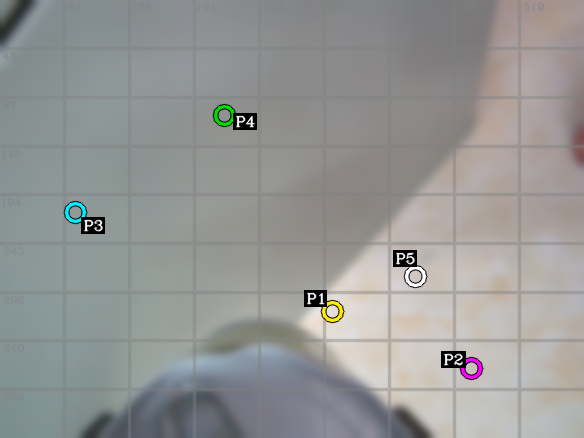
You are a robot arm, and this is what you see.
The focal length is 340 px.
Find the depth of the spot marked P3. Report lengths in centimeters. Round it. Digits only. 11
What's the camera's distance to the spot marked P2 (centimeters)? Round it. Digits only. 30
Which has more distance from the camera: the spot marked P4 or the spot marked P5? spot marked P5
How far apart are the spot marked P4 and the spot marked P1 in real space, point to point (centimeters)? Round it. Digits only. 26
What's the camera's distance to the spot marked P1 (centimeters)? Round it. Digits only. 36
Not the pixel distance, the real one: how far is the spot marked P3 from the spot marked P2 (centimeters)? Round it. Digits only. 32
